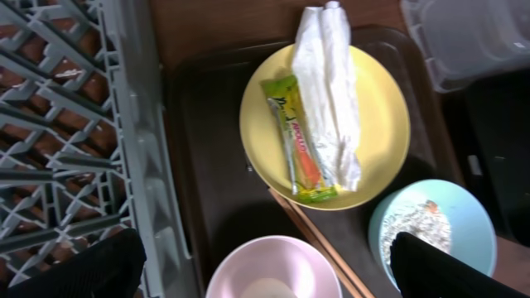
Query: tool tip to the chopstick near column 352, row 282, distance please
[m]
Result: 0.238 m away.
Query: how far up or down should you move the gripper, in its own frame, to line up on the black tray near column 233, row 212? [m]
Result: The gripper should go 0.112 m down.
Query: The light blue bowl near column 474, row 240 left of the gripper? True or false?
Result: False
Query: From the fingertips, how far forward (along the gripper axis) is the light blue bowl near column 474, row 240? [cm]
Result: 13.5 cm in the pointing direction.
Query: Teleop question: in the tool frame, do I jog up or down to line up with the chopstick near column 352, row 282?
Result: Go down.
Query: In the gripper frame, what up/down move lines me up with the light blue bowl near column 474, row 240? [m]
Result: You'd move 0.134 m down.
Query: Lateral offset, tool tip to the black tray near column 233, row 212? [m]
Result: It's 0.035 m left.
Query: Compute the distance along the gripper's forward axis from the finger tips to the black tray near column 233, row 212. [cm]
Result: About 15.4 cm, forward only.
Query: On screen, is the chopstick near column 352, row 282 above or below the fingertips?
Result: In the image, the chopstick near column 352, row 282 is below the fingertips.
